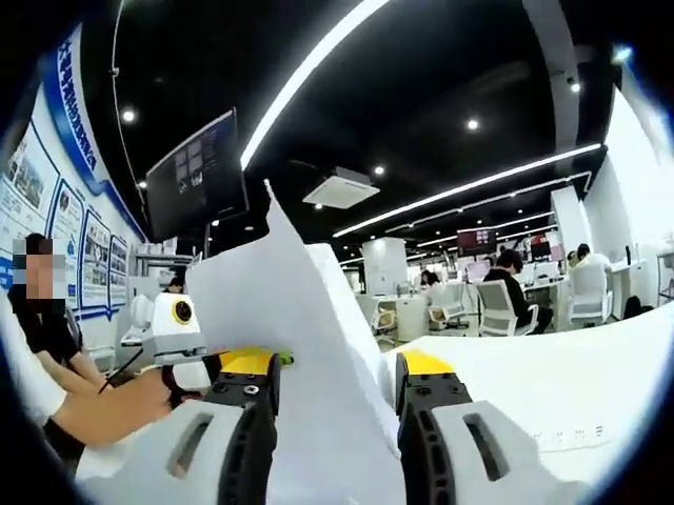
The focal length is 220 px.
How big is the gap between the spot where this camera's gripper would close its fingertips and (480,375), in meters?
0.519

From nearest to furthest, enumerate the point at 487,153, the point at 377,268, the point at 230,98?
the point at 230,98 → the point at 487,153 → the point at 377,268

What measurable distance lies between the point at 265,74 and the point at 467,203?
16.413ft

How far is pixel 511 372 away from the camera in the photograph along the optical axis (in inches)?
14.21

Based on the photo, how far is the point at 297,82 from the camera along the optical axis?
1357 millimetres

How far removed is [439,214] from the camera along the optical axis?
506.5cm

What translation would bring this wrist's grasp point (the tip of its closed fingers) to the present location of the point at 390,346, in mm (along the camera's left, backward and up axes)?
(-823, -3096, -1388)

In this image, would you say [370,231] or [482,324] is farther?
[370,231]

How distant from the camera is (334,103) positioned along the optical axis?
2.055 m

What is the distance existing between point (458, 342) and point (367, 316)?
126.8 cm

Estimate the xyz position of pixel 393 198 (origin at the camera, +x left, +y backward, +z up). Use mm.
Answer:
(-1173, -4440, 1196)

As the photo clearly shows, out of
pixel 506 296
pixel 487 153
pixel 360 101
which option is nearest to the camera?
pixel 506 296

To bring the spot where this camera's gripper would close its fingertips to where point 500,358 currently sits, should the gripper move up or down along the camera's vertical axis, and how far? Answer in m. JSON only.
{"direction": "down", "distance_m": 0.248}

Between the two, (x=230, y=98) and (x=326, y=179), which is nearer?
(x=230, y=98)

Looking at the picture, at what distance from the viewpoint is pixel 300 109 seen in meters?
2.112

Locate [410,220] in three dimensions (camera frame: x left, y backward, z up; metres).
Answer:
(-1.867, -5.427, 0.896)

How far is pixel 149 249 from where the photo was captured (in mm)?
3489

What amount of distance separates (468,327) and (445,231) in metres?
3.248

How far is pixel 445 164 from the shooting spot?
320.7 centimetres

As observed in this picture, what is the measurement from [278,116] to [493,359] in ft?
7.493

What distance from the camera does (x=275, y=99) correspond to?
1.523 meters

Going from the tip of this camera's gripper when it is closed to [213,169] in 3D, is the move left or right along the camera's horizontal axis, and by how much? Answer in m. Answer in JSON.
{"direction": "left", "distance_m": 0.421}

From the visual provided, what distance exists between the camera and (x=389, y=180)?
3758 millimetres

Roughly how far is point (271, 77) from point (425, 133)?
2073 millimetres

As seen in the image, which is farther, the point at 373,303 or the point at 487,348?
the point at 373,303

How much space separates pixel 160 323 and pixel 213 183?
23.62 inches

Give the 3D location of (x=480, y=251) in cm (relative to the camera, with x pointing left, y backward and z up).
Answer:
(-186.0, -244.7, 4.4)
